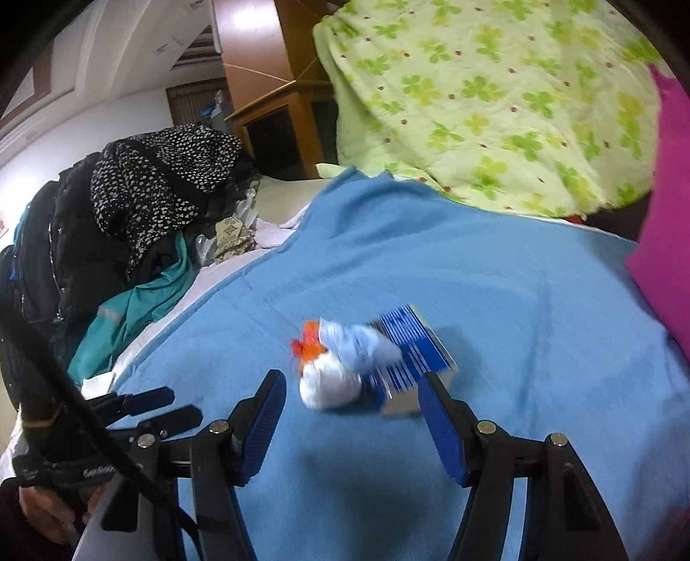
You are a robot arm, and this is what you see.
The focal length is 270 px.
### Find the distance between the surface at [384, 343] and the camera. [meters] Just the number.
0.191

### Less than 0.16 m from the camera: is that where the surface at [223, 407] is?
No

